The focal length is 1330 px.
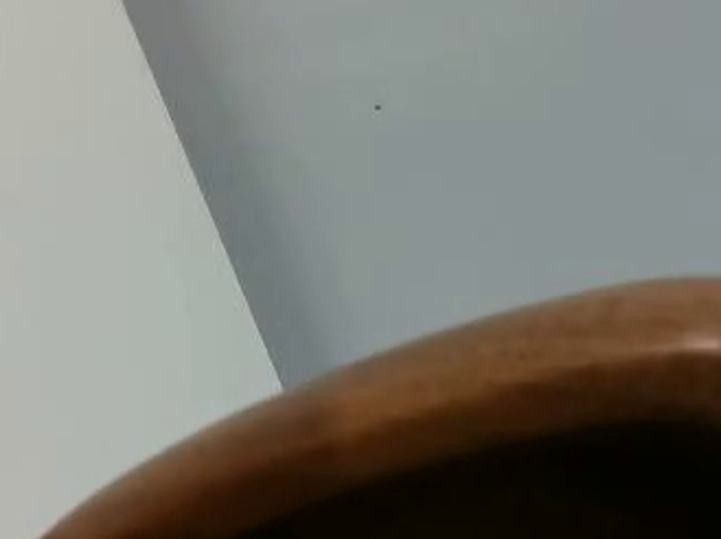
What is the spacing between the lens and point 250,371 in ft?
1.931

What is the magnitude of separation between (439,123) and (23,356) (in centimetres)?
18.5

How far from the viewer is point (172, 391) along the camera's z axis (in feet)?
1.772

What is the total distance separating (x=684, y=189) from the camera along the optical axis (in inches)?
19.77

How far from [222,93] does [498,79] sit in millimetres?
127

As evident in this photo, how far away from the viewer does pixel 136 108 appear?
545 millimetres

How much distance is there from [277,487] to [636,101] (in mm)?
415

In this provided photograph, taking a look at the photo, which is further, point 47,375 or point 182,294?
point 182,294

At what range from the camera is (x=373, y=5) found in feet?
1.716

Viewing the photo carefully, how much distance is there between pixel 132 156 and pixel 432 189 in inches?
4.78

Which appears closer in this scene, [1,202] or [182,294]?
[1,202]

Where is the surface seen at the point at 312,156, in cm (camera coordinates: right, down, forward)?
(-2.0, -4.8, 57.3)

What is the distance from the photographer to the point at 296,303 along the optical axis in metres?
0.617

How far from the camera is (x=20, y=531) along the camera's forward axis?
1.504 ft

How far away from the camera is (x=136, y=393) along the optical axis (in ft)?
1.710

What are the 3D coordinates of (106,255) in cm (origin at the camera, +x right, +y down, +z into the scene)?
(-9.7, -0.5, 51.6)

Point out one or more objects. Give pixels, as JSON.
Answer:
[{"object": "cup", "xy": [584, 531]}]

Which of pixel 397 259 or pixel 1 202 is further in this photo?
pixel 397 259
